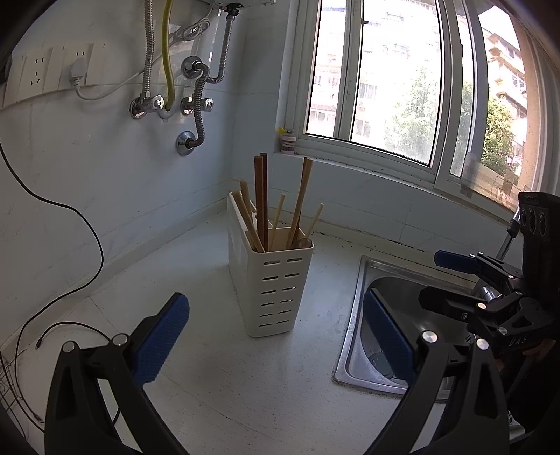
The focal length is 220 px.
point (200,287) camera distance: 0.404 m.
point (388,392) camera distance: 0.228 m.
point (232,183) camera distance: 0.741 m.
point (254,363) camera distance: 0.278 m.
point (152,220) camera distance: 0.467 m.
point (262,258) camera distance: 0.239 m.
